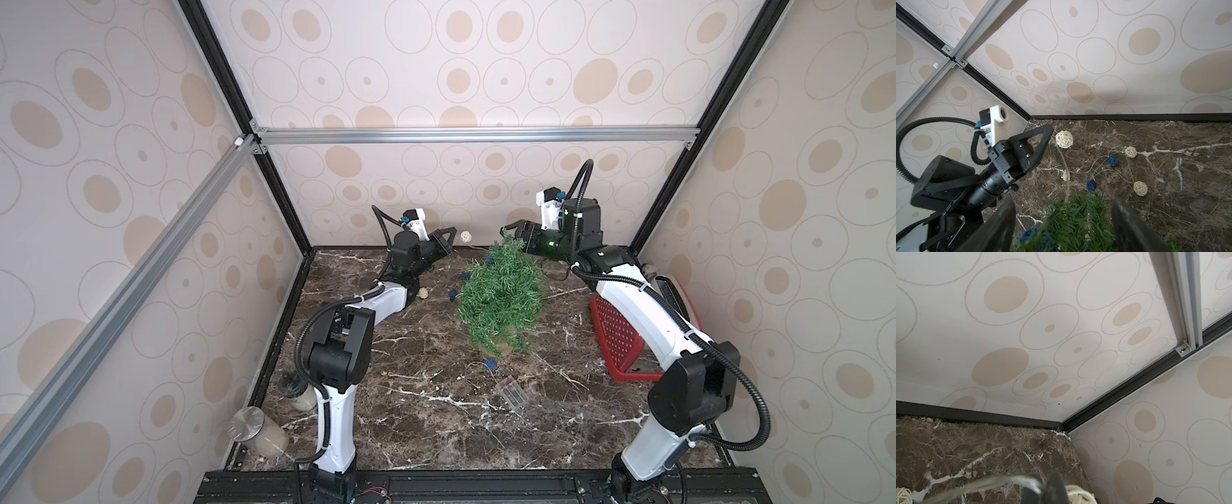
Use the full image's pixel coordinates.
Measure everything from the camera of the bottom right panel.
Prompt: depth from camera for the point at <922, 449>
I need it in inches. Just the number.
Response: 13.0

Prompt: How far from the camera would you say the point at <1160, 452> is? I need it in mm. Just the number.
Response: 716

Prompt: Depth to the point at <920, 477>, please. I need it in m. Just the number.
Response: 0.311

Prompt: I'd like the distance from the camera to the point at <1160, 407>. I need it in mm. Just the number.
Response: 734

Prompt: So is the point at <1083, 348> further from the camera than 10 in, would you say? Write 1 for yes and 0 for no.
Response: 1

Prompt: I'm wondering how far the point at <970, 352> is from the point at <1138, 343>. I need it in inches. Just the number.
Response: 15.3

